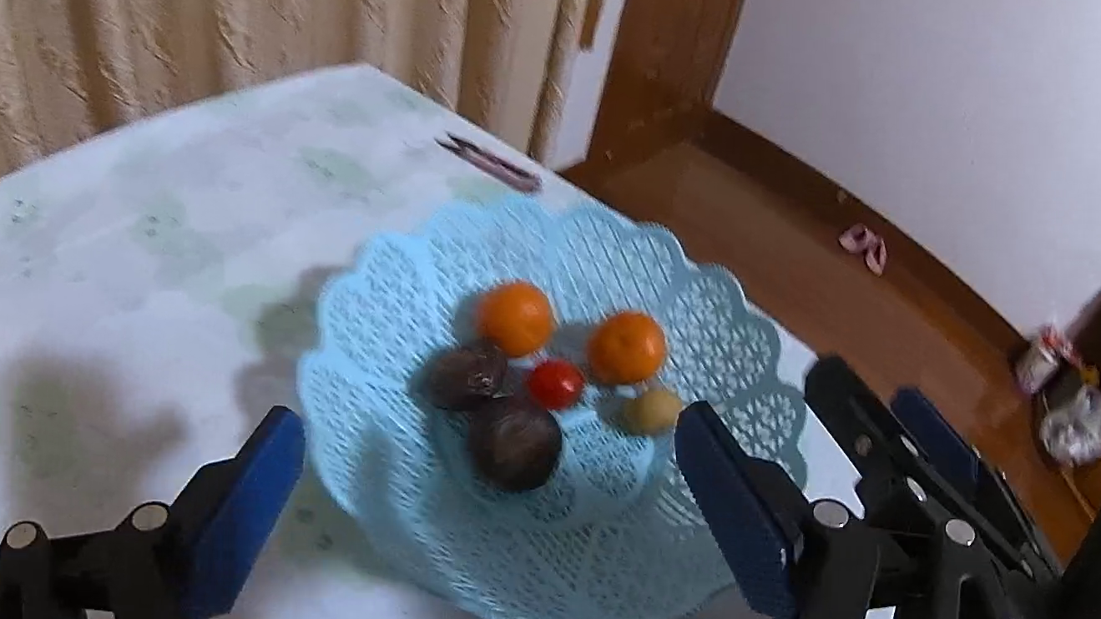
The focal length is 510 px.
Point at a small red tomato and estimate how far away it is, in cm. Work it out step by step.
Location: (556, 383)
Opposite edges: (534, 367), (578, 401)
Apparent span = sqrt((578 - 534)^2 + (401 - 367)^2) = 56 px
Actual span: about 2.6 cm
Depth = focal length * actual span / apparent span = 510 * 2.6 / 56 = 23.7 cm
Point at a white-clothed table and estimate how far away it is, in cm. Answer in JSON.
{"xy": [78, 302], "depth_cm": 24.2}
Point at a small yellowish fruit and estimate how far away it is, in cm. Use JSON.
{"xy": [652, 410], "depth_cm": 22.3}
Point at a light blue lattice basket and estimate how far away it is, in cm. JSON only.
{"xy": [671, 269], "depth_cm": 26.8}
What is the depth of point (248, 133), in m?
0.399
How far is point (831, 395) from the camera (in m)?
0.129
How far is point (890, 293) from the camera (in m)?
1.699
